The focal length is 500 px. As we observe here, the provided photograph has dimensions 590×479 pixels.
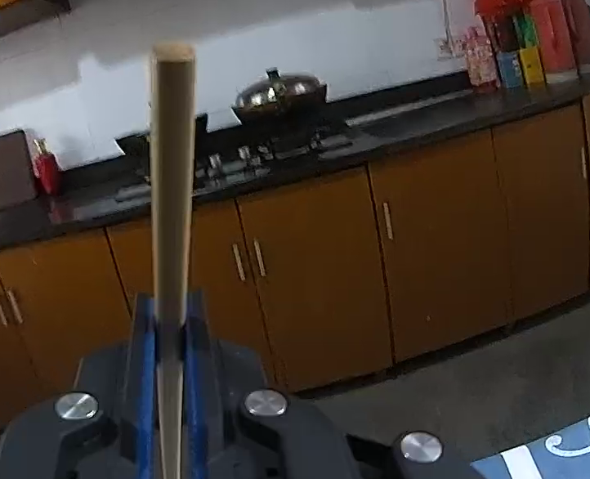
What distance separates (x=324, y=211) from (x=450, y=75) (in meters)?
0.936

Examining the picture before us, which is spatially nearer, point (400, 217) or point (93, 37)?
point (400, 217)

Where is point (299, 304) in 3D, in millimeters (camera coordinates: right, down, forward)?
(17, 191, 1488)

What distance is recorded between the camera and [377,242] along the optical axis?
146.2 centimetres

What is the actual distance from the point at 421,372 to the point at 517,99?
952 mm

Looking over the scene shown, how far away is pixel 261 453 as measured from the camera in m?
0.076

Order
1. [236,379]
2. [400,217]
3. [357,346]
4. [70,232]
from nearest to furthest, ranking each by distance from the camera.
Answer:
[236,379], [70,232], [400,217], [357,346]

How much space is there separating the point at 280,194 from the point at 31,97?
1.128 metres

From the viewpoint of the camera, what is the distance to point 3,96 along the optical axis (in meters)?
1.704

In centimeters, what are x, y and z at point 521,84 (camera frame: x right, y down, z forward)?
(91.2, -55.5, 175.2)

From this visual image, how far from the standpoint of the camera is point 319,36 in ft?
5.949

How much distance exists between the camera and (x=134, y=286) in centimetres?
140.1

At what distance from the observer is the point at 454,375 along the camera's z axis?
1557mm

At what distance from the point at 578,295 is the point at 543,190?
1.549 ft

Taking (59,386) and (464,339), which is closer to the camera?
(59,386)

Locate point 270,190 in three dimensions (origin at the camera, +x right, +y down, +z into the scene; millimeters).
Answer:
(-66, -133, 1375)

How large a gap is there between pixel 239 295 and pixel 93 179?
809 millimetres

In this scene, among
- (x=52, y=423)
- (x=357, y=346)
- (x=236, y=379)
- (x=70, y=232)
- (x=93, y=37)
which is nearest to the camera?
(x=52, y=423)

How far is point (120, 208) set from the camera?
1.347 meters

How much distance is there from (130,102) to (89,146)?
240mm

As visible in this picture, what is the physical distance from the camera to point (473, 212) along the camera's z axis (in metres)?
1.479

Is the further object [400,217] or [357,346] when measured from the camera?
[357,346]

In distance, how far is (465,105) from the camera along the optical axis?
1636 mm
